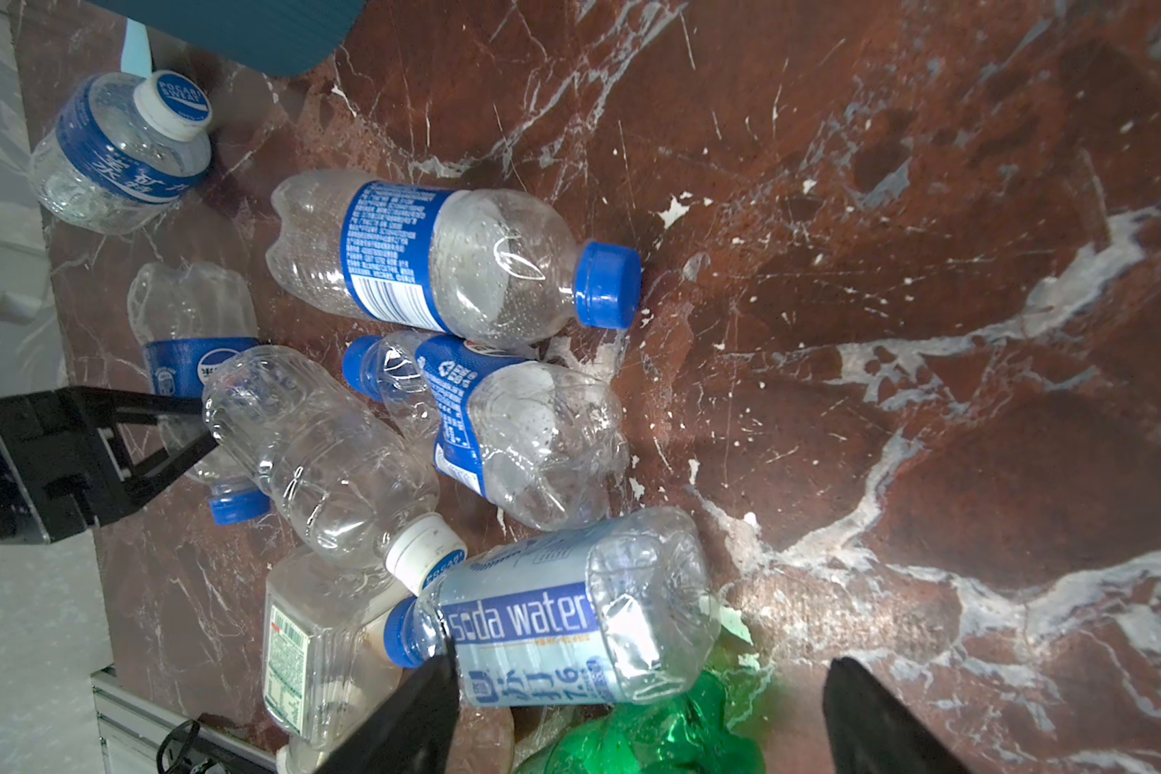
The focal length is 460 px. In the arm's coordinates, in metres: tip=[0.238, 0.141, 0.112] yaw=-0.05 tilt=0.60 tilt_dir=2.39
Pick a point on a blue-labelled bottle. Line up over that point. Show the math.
Blue-labelled bottle: pixel (517, 422)
Where the gripper would land: (749, 526)
Error right in the image ~ -0.071 m
Error up in the image ~ 0.040 m
Image right, in the arm's axes = (cos(yaw), sin(yaw)) = (cos(-0.05), sin(-0.05)) = (0.999, -0.050)
Image up, in the arm's axes = (-sin(yaw), cos(yaw)) = (0.050, 0.999)
Move = error right * image right + error up * image up = -0.071 * (0.999, -0.050) + 0.040 * (0.050, 0.999) = (-0.069, 0.044) m
Goal = tip + move = (0.238, 0.141) + (-0.069, 0.044) = (0.169, 0.185) m
Length of the move = sqrt((-0.069)**2 + 0.044**2) = 0.082 m
Lined up before the move (within 0.02 m)? 0.082 >= 0.02, so no
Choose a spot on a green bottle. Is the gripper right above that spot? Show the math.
Green bottle: pixel (658, 762)
Where the gripper would land: (749, 526)
Error right in the image ~ -0.019 m
Error up in the image ~ -0.067 m
Image right, in the arm's axes = (cos(yaw), sin(yaw)) = (cos(-0.05), sin(-0.05)) = (0.999, -0.050)
Image up, in the arm's axes = (-sin(yaw), cos(yaw)) = (0.050, 0.999)
Move = error right * image right + error up * image up = -0.019 * (0.999, -0.050) + (-0.067) * (0.050, 0.999) = (-0.022, -0.066) m
Goal = tip + move = (0.238, 0.141) + (-0.022, -0.066) = (0.216, 0.075) m
Length of the move = sqrt((-0.022)**2 + (-0.066)**2) = 0.070 m
Lined up (within 0.02 m)? 0.070 >= 0.02, so no
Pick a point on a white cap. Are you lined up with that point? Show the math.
White cap: pixel (170, 104)
Where the gripper would land: (749, 526)
Error right in the image ~ -0.342 m
Error up in the image ~ 0.208 m
Image right, in the arm's axes = (cos(yaw), sin(yaw)) = (cos(-0.05), sin(-0.05)) = (0.999, -0.050)
Image up, in the arm's axes = (-sin(yaw), cos(yaw)) = (0.050, 0.999)
Move = error right * image right + error up * image up = -0.342 * (0.999, -0.050) + 0.208 * (0.050, 0.999) = (-0.331, 0.225) m
Goal = tip + move = (0.238, 0.141) + (-0.331, 0.225) = (-0.093, 0.366) m
Length of the move = sqrt((-0.331)**2 + 0.225**2) = 0.400 m
Lined up (within 0.02 m)? 0.400 >= 0.02, so no
